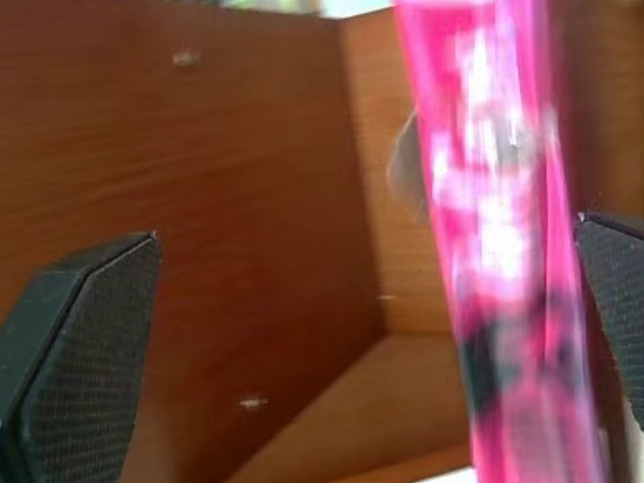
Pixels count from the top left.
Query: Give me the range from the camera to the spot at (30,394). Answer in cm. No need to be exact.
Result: ~7 centimeters.
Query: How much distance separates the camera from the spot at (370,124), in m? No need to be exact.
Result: ~0.46 meters.
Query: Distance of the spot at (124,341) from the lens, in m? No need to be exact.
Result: ~0.09 meters.
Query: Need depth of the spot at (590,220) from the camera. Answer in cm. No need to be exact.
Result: ~11 centimeters.
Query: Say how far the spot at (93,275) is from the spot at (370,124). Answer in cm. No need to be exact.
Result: ~39 centimeters.
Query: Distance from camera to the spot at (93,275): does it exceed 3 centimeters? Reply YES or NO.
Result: YES.
